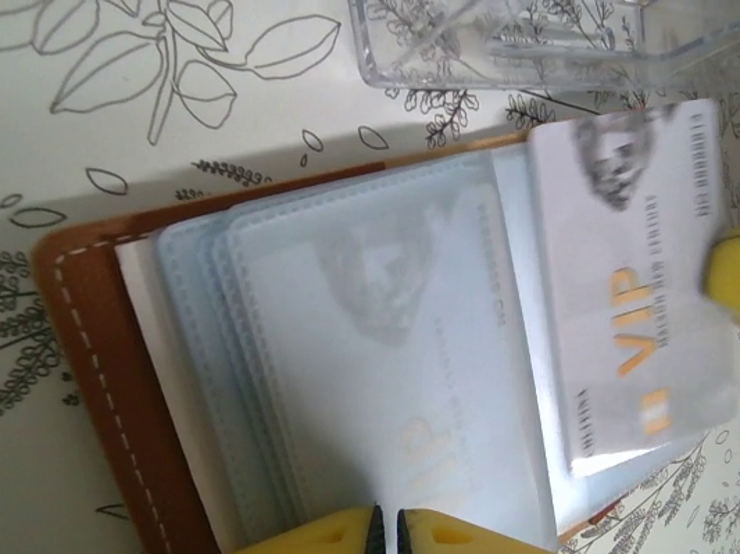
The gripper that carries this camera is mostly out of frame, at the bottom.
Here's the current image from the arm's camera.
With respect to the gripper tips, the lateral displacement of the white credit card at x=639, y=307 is 6.2 cm right.
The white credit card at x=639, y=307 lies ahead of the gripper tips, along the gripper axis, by 5.4 cm.
